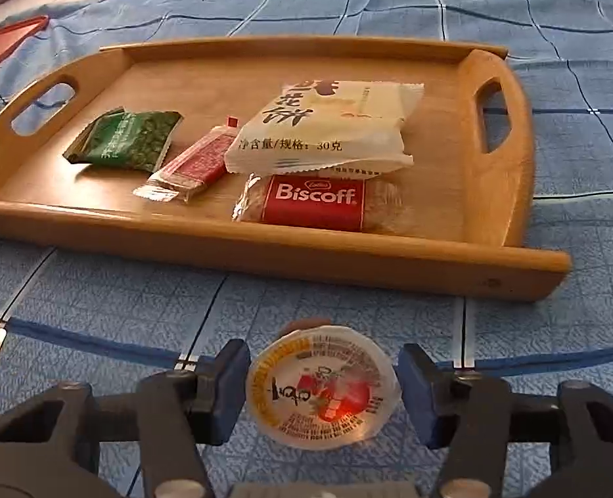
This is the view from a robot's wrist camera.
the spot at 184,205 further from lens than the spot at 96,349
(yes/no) Yes
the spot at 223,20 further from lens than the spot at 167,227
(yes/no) Yes
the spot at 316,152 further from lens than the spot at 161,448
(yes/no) Yes
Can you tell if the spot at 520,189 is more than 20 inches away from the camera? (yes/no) No
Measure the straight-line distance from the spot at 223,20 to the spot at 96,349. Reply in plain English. About 17.1 inches.
